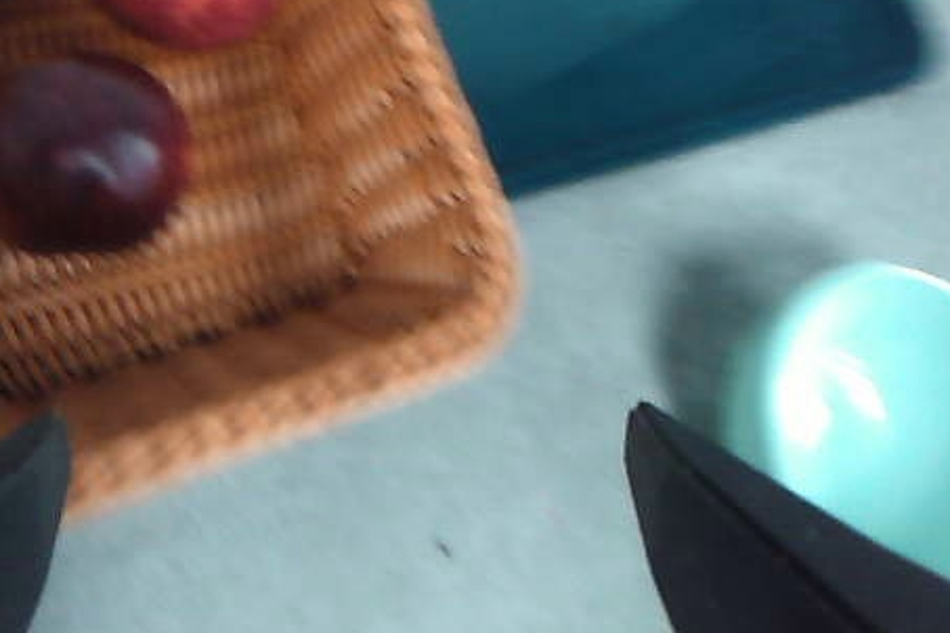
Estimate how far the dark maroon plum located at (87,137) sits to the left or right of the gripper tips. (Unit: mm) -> Roughly 70 mm to the left for the dark maroon plum located at (87,137).
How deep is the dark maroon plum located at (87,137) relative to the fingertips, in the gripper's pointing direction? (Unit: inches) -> The dark maroon plum located at (87,137): 5.3 in.
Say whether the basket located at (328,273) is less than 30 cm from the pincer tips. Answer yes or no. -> yes
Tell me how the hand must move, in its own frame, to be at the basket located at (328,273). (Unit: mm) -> In the gripper's own frame, the offset from the fingertips to the basket located at (328,273) is 9 mm to the left, 64 mm down and 192 mm forward.
